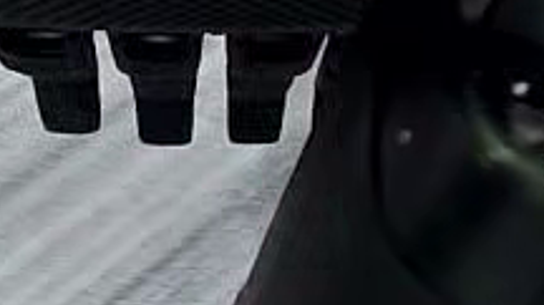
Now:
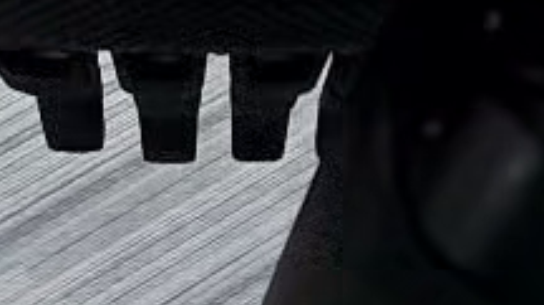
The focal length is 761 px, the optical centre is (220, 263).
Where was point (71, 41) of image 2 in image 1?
on the gripper
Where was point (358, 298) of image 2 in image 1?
on the gripper
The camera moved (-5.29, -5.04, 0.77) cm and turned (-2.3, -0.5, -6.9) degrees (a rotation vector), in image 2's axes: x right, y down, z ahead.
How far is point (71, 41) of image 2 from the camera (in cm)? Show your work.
Match in image 1: it moves with the camera, so can't triangulate
Estimated depth ~ 8.7 cm
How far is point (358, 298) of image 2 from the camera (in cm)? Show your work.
Match in image 1: it moves with the camera, so can't triangulate
Estimated depth ~ 5.6 cm
